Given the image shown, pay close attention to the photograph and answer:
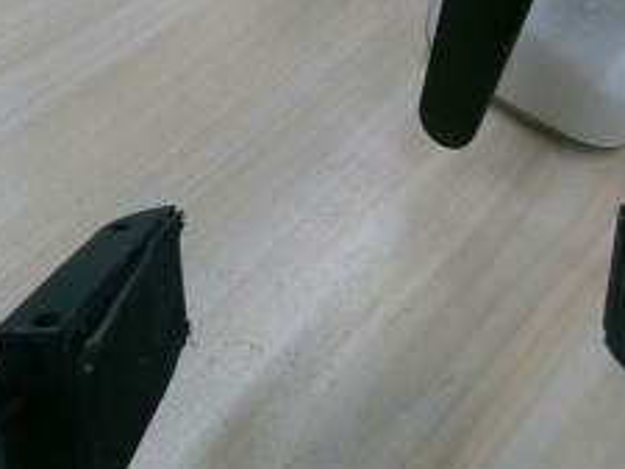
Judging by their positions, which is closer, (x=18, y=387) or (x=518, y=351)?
(x=18, y=387)

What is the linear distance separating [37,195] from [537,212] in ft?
0.43

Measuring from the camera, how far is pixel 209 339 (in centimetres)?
13.9

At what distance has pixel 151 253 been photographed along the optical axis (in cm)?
8.7

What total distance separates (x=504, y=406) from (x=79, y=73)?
0.15 m

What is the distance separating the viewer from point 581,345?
136 mm

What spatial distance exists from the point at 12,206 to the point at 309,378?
88 millimetres

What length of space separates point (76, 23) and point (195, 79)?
0.154 feet

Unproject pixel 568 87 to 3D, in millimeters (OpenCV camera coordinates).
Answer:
(66, -38, 150)

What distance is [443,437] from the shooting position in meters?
0.13

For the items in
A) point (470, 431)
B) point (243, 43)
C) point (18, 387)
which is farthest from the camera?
point (243, 43)

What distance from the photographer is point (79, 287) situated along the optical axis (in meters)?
0.08

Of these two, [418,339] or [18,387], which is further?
[418,339]

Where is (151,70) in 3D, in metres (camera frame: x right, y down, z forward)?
(-0.048, -0.049, 0.182)

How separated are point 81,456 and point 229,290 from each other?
7.5 centimetres

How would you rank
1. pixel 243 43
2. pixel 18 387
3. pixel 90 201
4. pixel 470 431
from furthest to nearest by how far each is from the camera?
pixel 243 43
pixel 90 201
pixel 470 431
pixel 18 387

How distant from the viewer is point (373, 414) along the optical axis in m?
0.13

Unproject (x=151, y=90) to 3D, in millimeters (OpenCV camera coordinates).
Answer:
(-47, -43, 178)

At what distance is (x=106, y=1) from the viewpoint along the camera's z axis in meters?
0.20

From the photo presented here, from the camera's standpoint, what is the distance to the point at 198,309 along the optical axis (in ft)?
0.47

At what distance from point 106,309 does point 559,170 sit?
0.423 ft

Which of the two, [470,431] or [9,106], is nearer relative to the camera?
[470,431]

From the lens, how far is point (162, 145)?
0.548 ft
